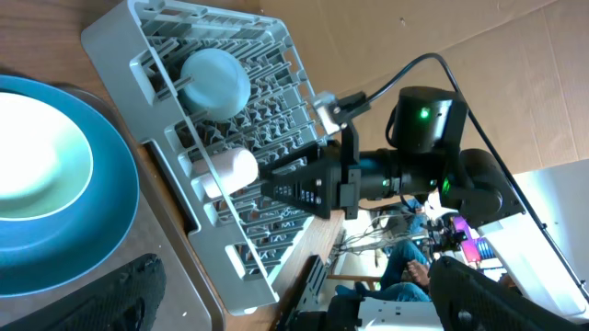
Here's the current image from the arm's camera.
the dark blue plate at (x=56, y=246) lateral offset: Left: 0.250m
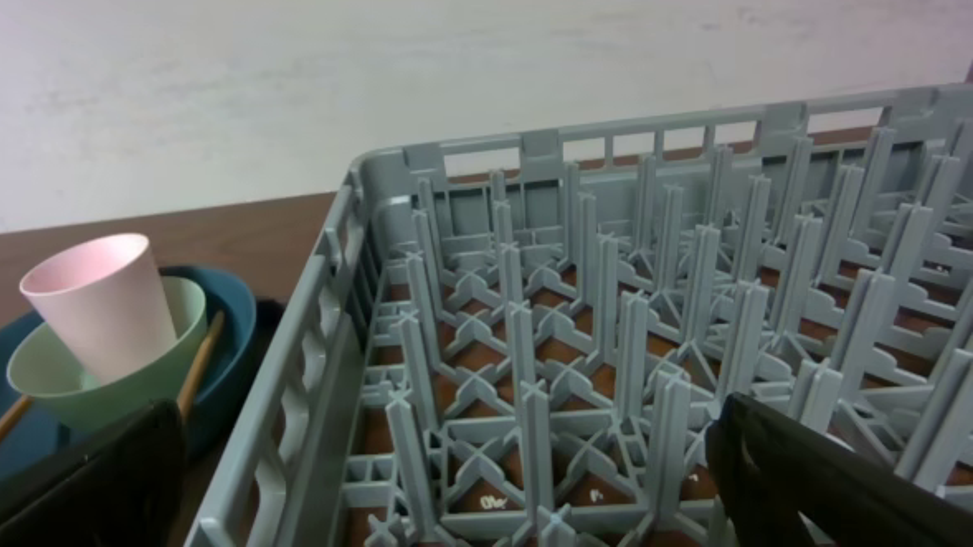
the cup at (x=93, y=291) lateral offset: Left: 0.205m
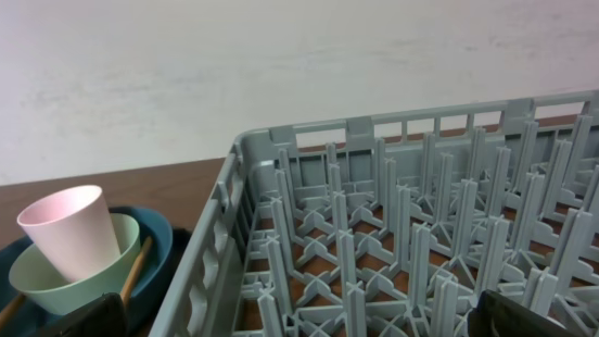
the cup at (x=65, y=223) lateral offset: Left: 0.206m
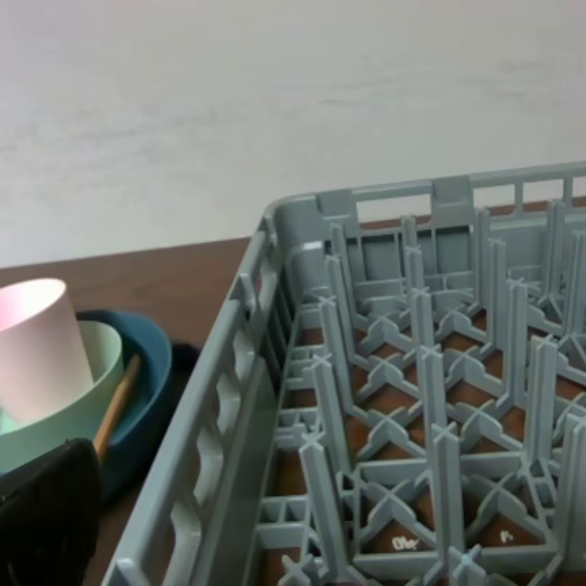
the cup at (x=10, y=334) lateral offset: Left: 0.205m
